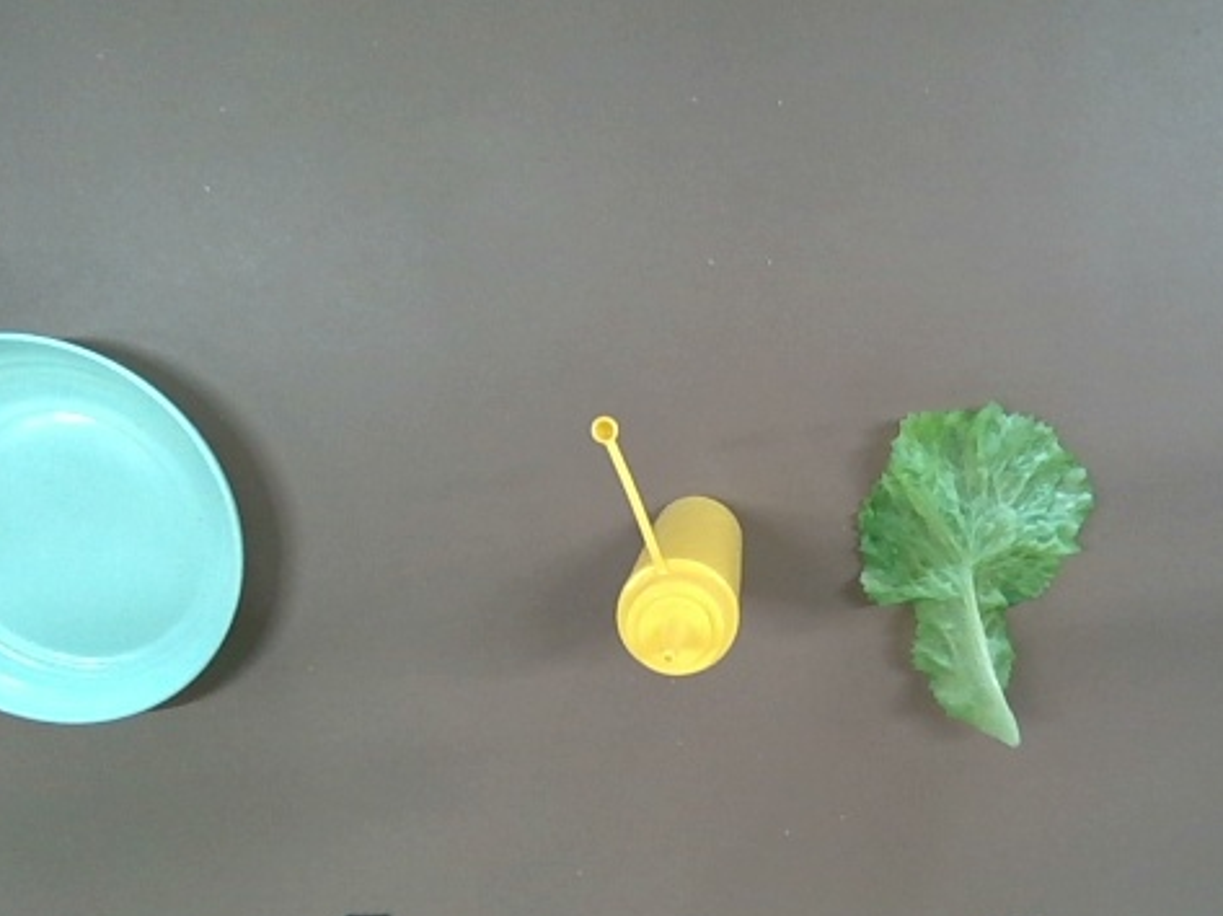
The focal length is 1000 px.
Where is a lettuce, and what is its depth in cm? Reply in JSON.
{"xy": [978, 505], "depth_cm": 50.4}
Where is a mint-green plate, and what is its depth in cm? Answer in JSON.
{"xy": [89, 557], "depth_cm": 51.8}
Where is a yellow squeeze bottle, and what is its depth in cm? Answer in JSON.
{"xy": [681, 596], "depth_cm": 37.4}
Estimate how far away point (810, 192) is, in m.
0.482
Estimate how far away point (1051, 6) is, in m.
0.462
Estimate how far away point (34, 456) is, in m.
0.504
